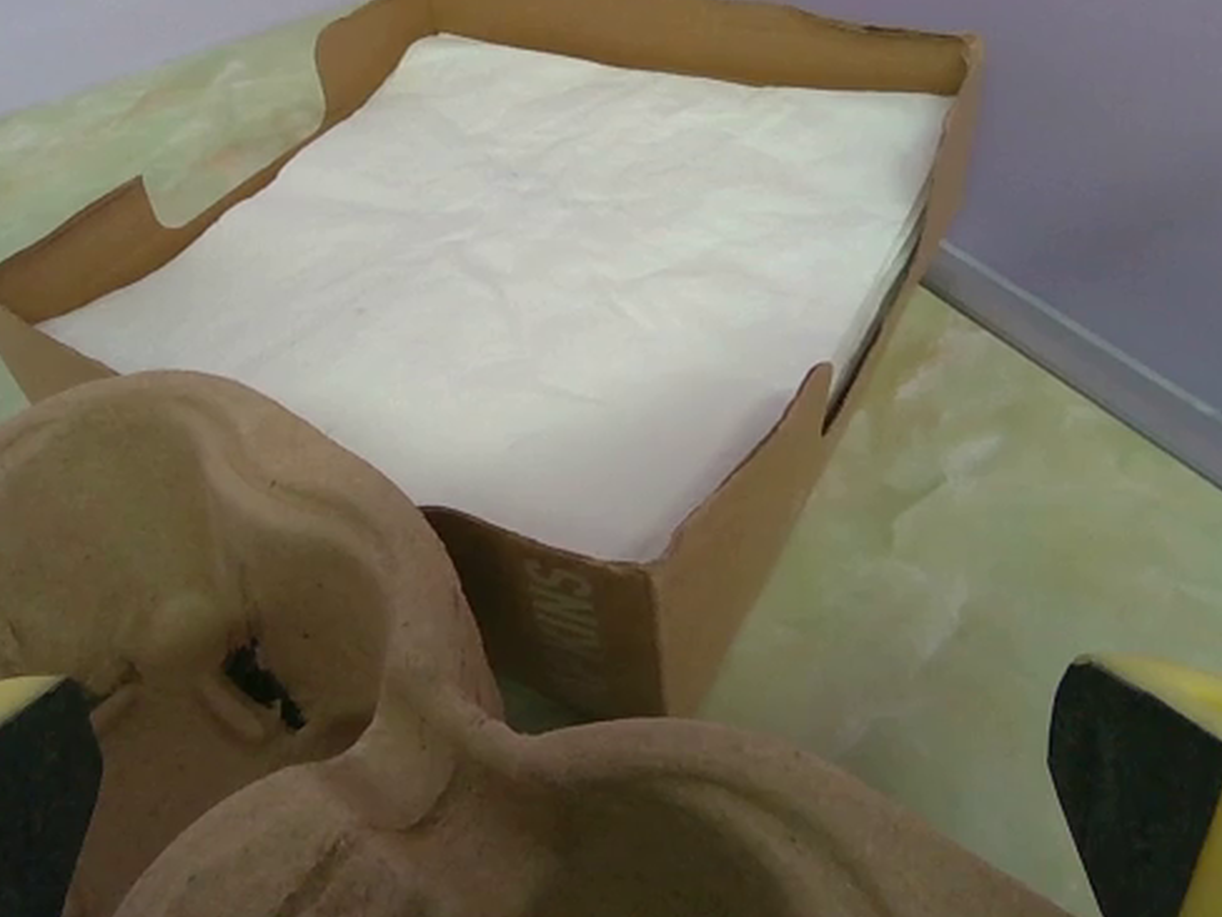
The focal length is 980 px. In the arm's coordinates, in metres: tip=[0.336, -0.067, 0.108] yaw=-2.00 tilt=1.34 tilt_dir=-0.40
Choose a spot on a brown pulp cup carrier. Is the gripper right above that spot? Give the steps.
Brown pulp cup carrier: pixel (246, 705)
Going straight down, the gripper lands at: (599, 821)
Error right in the picture ≈ -0.063 m
Error up in the picture ≈ 0.039 m
Picture right, in the arm's axes = (cos(yaw), sin(yaw)) = (cos(-2.00), sin(-2.00)) = (-0.416, -0.909)
Picture up, in the arm's axes = (-sin(yaw), cos(yaw)) = (0.909, -0.416)
Move = error right · picture right + error up · picture up = -0.063 · (-0.416, -0.909) + 0.039 · (0.909, -0.416) = (0.062, 0.041) m
Goal = tip + move = (0.336, -0.067) + (0.062, 0.041) = (0.398, -0.026) m
Distance to move = √(0.062² + 0.041²) = 0.074 m
Lined up (within 0.02 m)? 0.074 ≥ 0.02, so no
